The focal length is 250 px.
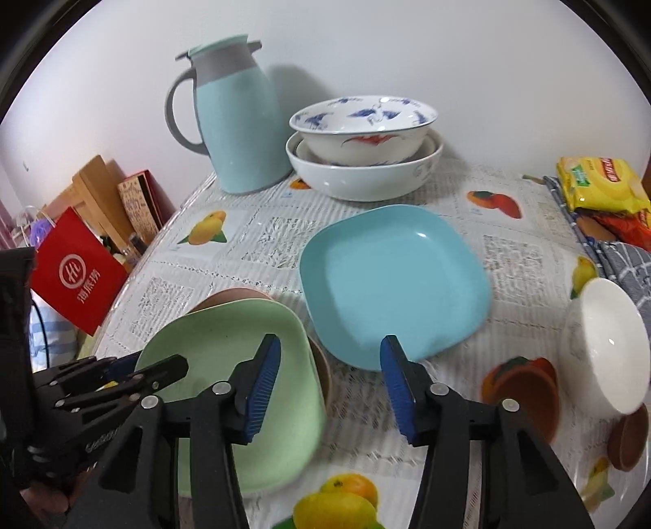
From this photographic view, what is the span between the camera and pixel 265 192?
34.1cm

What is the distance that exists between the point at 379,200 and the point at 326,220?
0.063 meters

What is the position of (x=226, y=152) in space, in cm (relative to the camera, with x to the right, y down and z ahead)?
(-14.3, -17.1, 29.3)

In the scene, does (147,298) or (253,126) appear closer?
(147,298)

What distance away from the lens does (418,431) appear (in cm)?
6.0

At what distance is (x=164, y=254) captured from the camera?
287mm

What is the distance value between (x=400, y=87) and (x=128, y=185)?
711mm

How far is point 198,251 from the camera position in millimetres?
277

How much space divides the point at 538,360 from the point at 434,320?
10.6 centimetres

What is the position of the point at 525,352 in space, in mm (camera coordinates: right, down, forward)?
(163, 63, 156)

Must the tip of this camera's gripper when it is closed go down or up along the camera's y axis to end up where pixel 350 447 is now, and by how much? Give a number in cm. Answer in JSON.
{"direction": "down", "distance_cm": 7.9}

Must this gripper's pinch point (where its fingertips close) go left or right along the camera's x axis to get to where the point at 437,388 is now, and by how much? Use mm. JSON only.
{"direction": "right", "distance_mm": 34}

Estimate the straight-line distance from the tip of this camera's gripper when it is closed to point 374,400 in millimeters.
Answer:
65

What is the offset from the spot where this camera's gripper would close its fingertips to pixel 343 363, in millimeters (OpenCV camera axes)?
(9, 28, 51)

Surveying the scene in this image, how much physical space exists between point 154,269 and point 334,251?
24.3cm

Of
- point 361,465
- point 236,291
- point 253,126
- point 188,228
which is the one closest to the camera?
point 361,465

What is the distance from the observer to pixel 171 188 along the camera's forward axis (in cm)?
54.5

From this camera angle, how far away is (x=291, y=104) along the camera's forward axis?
345mm

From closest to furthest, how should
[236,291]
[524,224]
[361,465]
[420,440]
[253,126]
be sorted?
[420,440]
[361,465]
[236,291]
[524,224]
[253,126]

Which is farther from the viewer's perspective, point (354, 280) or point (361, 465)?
point (354, 280)

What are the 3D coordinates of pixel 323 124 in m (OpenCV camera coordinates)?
(-0.010, -0.217, 0.309)

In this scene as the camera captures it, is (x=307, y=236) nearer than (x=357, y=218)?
No

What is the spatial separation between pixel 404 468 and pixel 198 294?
0.801 feet

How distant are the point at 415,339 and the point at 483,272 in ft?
0.247

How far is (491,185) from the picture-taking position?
0.962 ft

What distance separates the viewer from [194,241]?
291 millimetres

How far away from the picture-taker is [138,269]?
28.1cm
